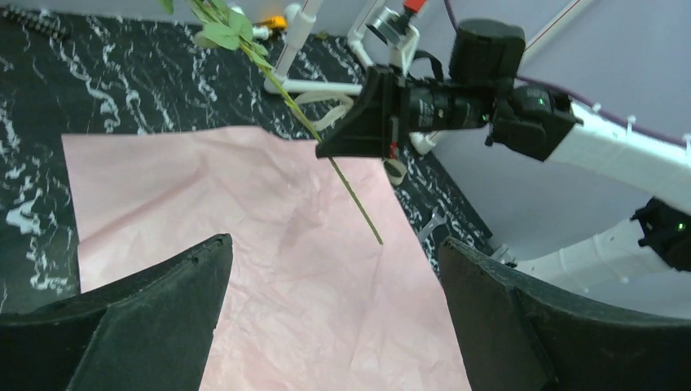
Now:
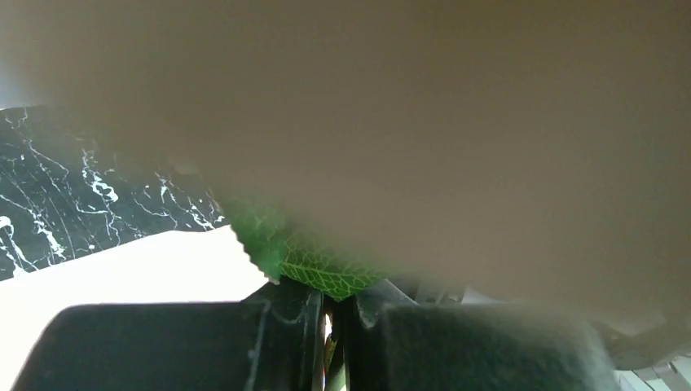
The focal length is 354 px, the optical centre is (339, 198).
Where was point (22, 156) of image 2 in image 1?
[150, 54]
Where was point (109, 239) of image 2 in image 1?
[207, 125]
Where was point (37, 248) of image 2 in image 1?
[155, 118]
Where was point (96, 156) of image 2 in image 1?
[203, 65]
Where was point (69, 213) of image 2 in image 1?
[180, 101]
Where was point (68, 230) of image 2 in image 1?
[178, 112]
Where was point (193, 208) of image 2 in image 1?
[276, 120]
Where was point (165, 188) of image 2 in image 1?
[254, 100]
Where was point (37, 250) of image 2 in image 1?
[154, 120]
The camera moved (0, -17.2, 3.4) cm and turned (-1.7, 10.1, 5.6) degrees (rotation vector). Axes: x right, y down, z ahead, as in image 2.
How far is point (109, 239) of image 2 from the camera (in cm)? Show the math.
Match in image 1: (207, 125)
Lens distortion: small
Corrected for the turn = (207, 125) rotated by (1.7, -10.1, -5.6) degrees = (121, 125)
Shift in y = 125 - 239 = -114 px
Pixels from centre = 125 - 198 = -73 px
Depth = (focal length · move down - pixels from centre · move ahead) / shift = (354 · (-17.2) - (-73) · 3.4) / (-114) = (-6088.8 - (-248.2)) / (-114) = -5840.6 / (-114) = 51.2 cm
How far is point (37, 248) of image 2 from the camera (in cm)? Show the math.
Match in image 1: (155, 118)
Lens distortion: small
Corrected for the turn = (155, 118) rotated by (1.7, -10.1, -5.6) degrees = (56, 120)
Shift in y = 120 - 248 = -128 px
Pixels from centre = 120 - 198 = -78 px
Depth = (focal length · move down - pixels from centre · move ahead) / shift = (354 · (-17.2) - (-78) · 3.4) / (-128) = (-6088.8 - (-265.2)) / (-128) = -5823.6 / (-128) = 45.5 cm
